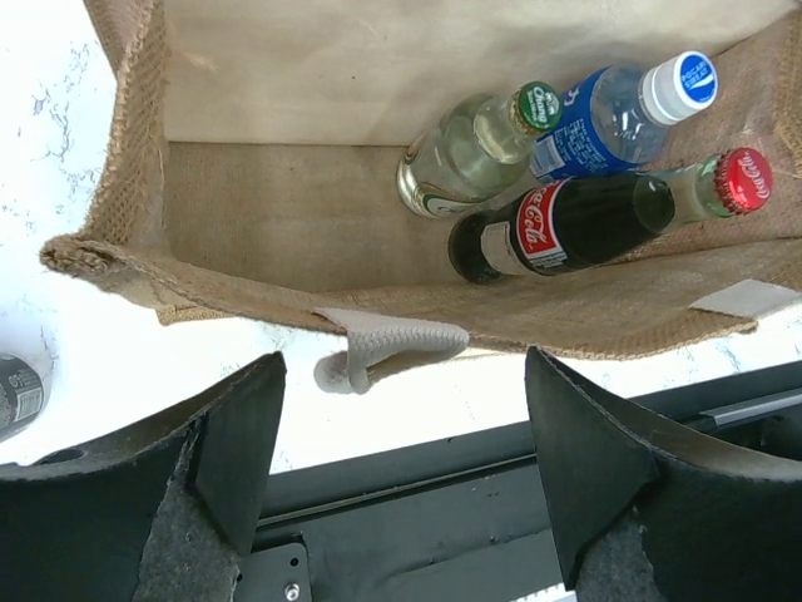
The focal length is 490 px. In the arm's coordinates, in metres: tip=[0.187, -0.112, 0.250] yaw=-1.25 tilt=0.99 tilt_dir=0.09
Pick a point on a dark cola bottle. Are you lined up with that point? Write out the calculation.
Dark cola bottle: pixel (589, 220)
Spot straight below the gripper: (403, 364)
Gap right in the image ≈ 0.134 m
Gap up in the image ≈ 0.071 m
Image right, in the arm's axes = (cos(yaw), sin(yaw)) = (cos(-1.25), sin(-1.25)) = (0.315, -0.949)
Image up, in the arm's axes = (-sin(yaw), cos(yaw)) = (0.949, 0.315)
Move = gap right · image right + gap up · image up = 0.134 · (0.315, -0.949) + 0.071 · (0.949, 0.315) = (0.110, -0.105) m
Target = tip + move = (0.187, -0.112) + (0.110, -0.105) = (0.297, -0.217) m
Length of the move = √(0.110² + (-0.105)²) = 0.152 m
Lined up (within 0.02 m)? 0.152 ≥ 0.02, so no
